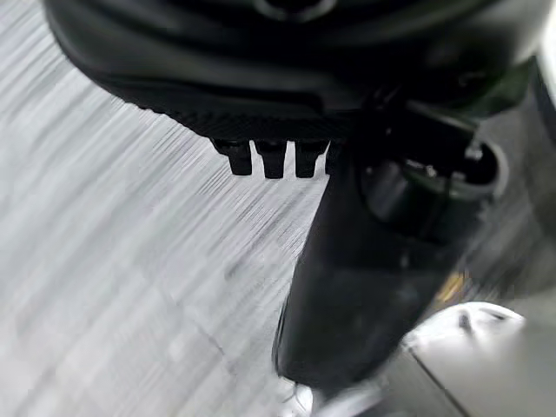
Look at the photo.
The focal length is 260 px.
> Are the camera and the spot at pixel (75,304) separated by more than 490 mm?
yes
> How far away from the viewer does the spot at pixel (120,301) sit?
approx. 628 mm
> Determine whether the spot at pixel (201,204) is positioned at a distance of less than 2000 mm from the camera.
yes
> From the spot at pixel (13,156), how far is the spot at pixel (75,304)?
approx. 450 mm
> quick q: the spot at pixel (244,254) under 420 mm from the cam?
no
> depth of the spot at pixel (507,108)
approx. 56 mm
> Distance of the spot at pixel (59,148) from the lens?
approx. 702 mm
